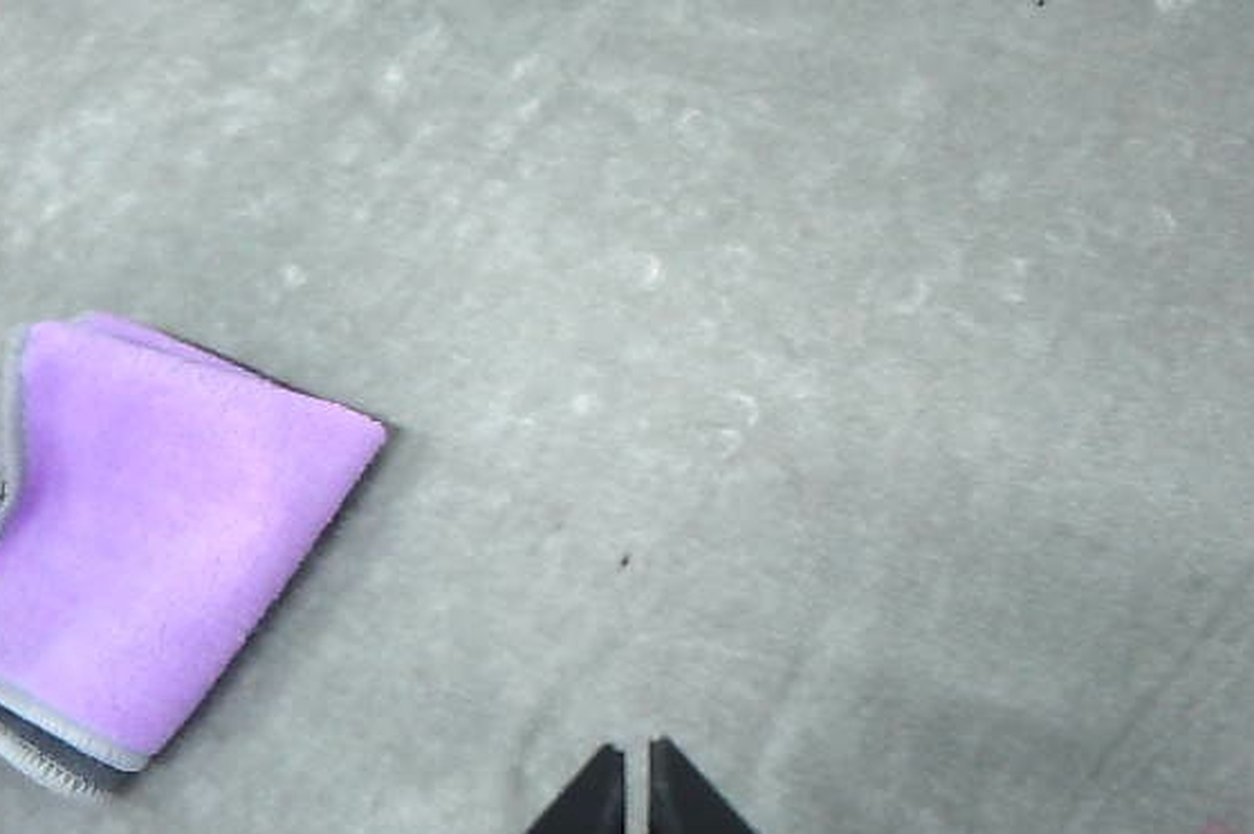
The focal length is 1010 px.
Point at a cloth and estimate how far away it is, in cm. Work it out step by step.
Pixel: (133, 541)
Edges: (20, 772), (216, 356)
Size in the image = √((216 - 20)² + (772 - 356)²) = 460 px
Physical size ≈ 13.6 cm
Distance from the camera = focal length × physical size / size in the image = 1010 × 13.6 / 460 = 29.9 cm
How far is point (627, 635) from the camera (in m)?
0.27
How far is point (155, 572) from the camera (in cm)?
30.3
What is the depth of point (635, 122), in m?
0.36
